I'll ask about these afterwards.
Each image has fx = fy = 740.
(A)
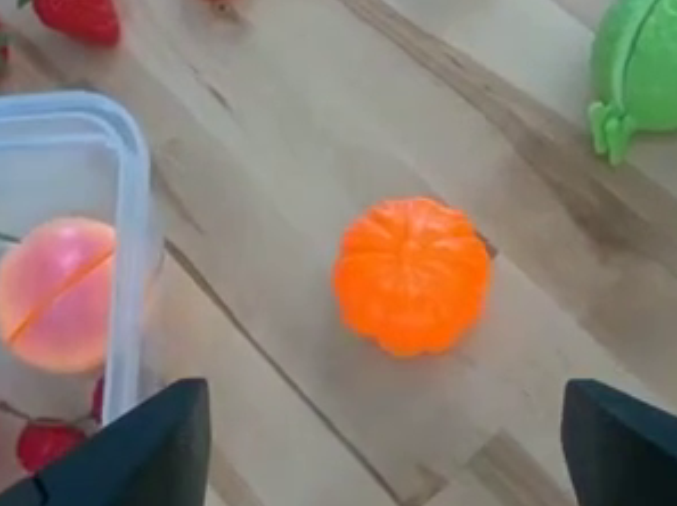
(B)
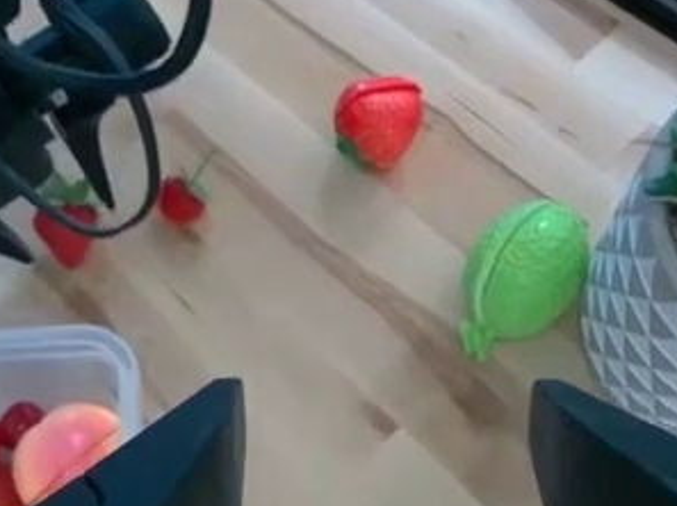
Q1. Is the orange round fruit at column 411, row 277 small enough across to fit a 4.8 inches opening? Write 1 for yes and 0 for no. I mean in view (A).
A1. 1

